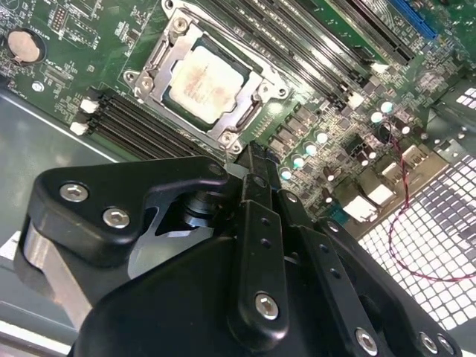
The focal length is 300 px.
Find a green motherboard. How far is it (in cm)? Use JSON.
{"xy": [347, 74], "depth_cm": 20.2}
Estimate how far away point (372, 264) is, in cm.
10.3
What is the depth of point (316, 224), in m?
0.117
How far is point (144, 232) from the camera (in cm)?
9.0
